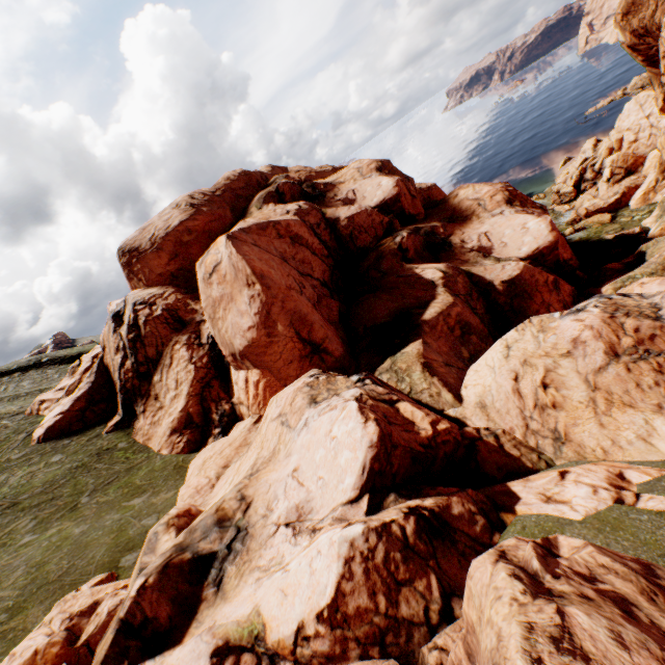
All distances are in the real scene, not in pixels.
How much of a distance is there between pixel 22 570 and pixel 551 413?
26171 millimetres

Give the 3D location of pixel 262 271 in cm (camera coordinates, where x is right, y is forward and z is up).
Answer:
(-456, 2164, 396)

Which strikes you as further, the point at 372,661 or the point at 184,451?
the point at 184,451

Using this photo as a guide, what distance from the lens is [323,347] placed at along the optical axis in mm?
21344

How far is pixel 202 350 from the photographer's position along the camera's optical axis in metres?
28.9

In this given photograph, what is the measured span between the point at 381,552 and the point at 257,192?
42.0 m

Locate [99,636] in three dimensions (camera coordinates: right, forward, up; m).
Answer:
(-8.22, 11.71, -10.70)

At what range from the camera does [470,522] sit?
29.4ft

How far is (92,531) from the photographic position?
1925cm

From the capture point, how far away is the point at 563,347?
1314 cm

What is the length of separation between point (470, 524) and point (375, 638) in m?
3.70

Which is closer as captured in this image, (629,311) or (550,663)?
(550,663)

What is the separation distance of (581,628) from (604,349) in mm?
13281

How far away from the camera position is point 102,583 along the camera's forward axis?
15.0 metres

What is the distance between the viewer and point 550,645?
2160 mm

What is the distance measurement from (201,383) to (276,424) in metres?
14.8

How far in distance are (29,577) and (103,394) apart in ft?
69.8

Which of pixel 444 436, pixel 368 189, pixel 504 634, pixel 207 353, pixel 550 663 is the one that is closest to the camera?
pixel 550 663

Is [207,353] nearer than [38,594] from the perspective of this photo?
No

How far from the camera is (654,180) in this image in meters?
41.2

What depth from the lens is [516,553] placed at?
3631 mm

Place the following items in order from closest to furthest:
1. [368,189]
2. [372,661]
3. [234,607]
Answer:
[372,661]
[234,607]
[368,189]

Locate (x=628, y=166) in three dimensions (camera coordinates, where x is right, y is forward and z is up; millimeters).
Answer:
(39258, 44156, 22009)
